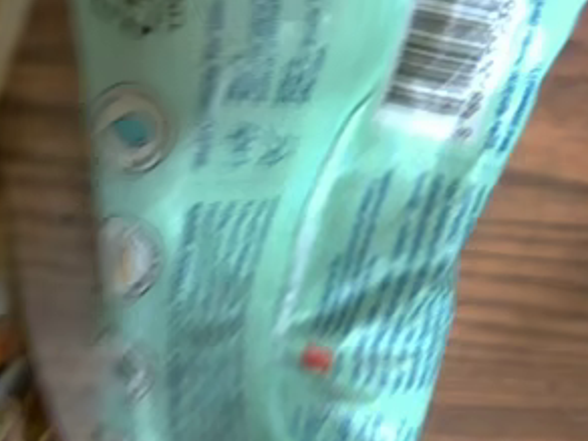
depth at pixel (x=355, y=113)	0.102 metres
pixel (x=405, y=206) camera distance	0.109 metres
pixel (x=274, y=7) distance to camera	0.091 metres
